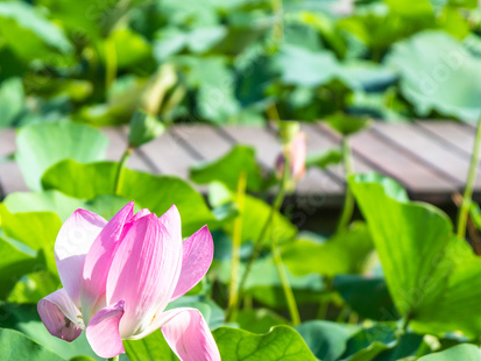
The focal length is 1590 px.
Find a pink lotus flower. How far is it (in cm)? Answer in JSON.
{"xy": [132, 284], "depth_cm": 148.3}
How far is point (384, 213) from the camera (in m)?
2.371
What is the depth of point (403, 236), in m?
2.363
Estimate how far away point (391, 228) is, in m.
2.377
